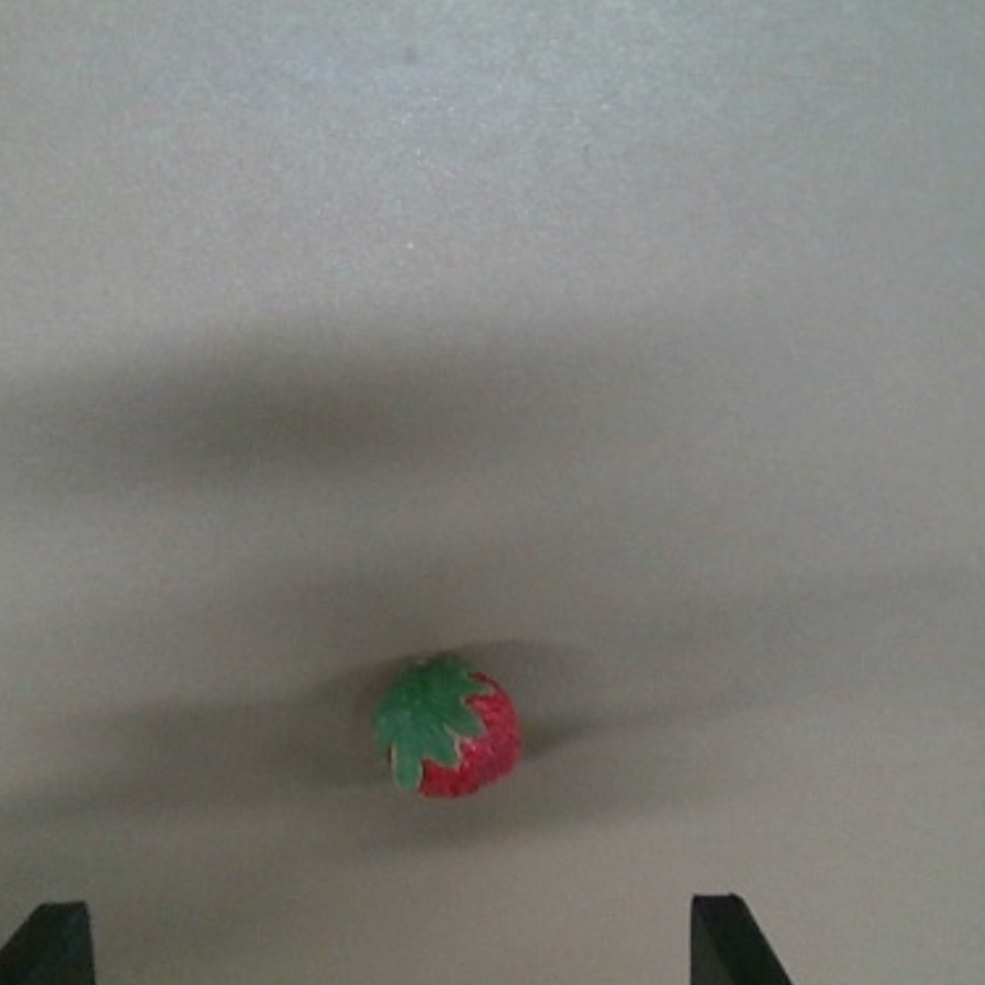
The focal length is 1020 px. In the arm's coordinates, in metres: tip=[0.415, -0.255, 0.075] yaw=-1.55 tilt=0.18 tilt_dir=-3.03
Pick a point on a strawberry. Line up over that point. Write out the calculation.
Strawberry: pixel (445, 728)
Where the gripper would land: (404, 724)
Offset right in the picture ≈ 0.009 m
Offset up in the picture ≈ 0.000 m
Picture right, in the arm's axes = (cos(yaw), sin(yaw)) = (cos(-1.55), sin(-1.55)) = (0.021, -1.000)
Picture up, in the arm's axes = (-sin(yaw), cos(yaw)) = (1.000, 0.021)
Move = offset right × picture right + offset up × picture up = 0.009 × (0.021, -1.000) + 0.000 × (1.000, 0.021) = (0.000, -0.009) m
New position = tip + move = (0.415, -0.255) + (0.000, -0.009) = (0.415, -0.264) m
Distance to move = √(0.000² + (-0.009)²) = 0.009 m
Lined up already (within 0.02 m)? 0.009 < 0.02, so yes
